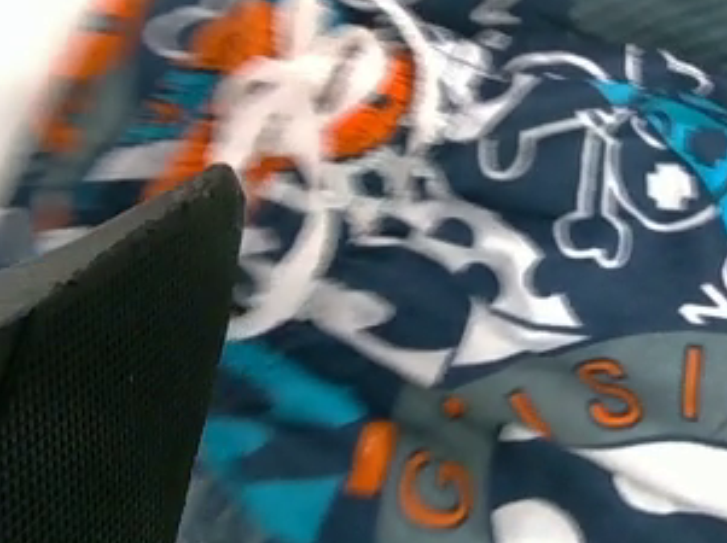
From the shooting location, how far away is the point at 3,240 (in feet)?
0.964

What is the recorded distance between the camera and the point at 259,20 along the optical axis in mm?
290

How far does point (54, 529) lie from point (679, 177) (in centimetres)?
21.3

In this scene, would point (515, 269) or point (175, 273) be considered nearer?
point (175, 273)

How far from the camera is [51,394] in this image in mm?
101

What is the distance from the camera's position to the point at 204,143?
0.952ft

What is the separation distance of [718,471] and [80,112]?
220 millimetres

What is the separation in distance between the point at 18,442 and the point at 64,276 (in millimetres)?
19

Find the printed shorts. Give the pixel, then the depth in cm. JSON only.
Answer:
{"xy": [561, 394], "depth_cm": 26.7}

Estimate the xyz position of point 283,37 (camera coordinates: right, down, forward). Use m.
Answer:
(-0.024, -0.074, 0.289)

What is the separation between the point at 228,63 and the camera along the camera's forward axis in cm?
29.0

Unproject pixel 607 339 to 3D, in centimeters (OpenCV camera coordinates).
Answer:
(7.2, 1.9, 26.6)

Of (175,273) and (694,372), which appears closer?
(175,273)

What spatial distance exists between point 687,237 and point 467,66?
8.6cm

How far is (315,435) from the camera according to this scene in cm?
26.8

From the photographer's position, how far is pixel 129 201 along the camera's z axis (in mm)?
292

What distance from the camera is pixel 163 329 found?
0.127 metres
